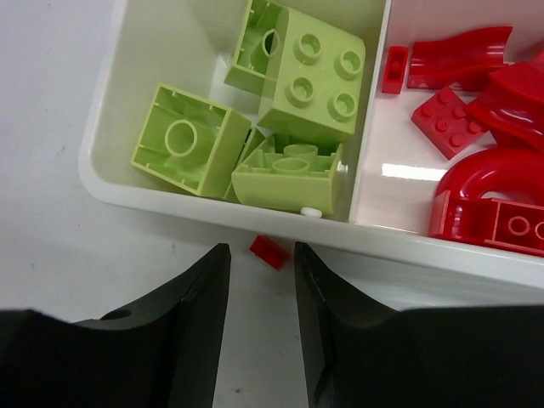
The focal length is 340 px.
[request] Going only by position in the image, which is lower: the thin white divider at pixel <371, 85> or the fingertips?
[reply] the fingertips
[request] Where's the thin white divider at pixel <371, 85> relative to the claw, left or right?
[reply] right
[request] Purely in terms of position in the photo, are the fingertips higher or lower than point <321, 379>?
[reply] higher
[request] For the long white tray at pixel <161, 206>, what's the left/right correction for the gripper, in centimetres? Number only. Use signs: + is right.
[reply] -2.9
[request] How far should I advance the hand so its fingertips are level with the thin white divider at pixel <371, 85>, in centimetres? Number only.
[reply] 2.6
